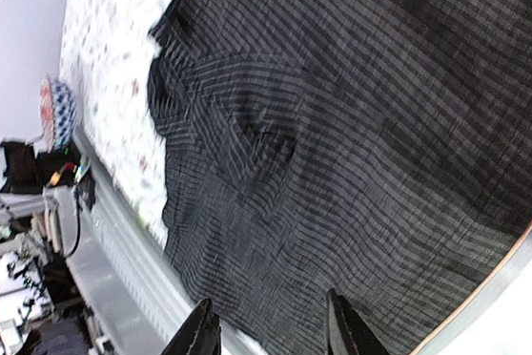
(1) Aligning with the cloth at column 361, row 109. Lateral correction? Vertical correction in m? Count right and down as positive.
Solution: (+0.042, -0.040)
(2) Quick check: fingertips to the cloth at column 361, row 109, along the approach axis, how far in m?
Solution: 0.075
